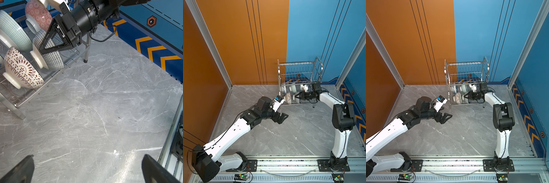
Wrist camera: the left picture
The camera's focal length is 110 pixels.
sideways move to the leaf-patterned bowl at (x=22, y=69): 15.2 cm left
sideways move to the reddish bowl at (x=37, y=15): 15.2 cm left
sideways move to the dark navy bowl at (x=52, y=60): 9.7 cm left
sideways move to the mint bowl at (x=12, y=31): 20.8 cm left
